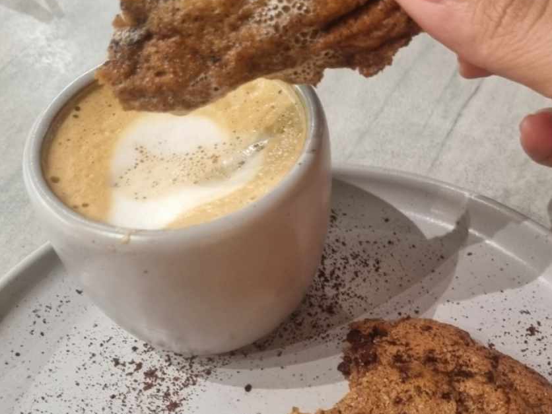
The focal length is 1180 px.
Checking: how far is the white ceramic cup from my camera right now in millimeters? Just the number. -> 294
What's the depth of the spot at x=402, y=370 in this frame in millimeters? Just the number. -> 320
From where this photo was taken, how far away is the coffee crema in millimeters? Just the number. -> 318
What distance separates the cup rim at pixel x=177, y=232 from the camera in millimeters? Just the number. -> 289
Distance of the spot at x=453, y=208 from the lens in millimeters? Just the number. -> 371
